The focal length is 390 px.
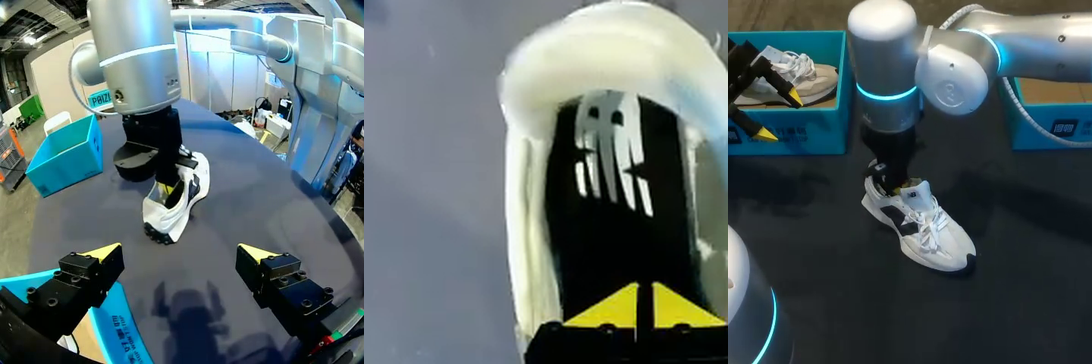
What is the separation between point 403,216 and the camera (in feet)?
0.723

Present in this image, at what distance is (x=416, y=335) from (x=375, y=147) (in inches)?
4.80

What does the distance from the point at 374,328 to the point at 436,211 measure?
116 mm

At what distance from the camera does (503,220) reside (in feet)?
0.662

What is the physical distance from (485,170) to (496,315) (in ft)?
0.272

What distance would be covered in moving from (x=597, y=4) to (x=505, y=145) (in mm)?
83

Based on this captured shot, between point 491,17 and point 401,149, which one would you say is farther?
point 401,149

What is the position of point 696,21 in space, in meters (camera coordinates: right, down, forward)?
(0.068, -0.076, 0.160)

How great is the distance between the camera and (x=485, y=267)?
210mm

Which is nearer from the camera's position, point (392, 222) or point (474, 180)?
point (474, 180)

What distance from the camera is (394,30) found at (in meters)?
0.204

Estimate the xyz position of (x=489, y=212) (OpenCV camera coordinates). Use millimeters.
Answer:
(-30, 17, 203)

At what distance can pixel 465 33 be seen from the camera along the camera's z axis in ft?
0.630

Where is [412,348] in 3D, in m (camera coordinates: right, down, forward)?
(-0.098, 0.114, 0.239)

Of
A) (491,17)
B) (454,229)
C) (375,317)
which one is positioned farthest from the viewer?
(375,317)

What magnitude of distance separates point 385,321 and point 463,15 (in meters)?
0.201

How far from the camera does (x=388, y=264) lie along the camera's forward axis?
0.756 ft

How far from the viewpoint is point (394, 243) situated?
0.226 metres

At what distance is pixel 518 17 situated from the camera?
18.3 centimetres

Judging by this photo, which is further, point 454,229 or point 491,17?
point 454,229

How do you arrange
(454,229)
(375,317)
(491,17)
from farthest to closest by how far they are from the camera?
(375,317) → (454,229) → (491,17)

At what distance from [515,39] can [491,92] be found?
2.9 centimetres

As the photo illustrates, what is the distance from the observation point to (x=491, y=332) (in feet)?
0.713
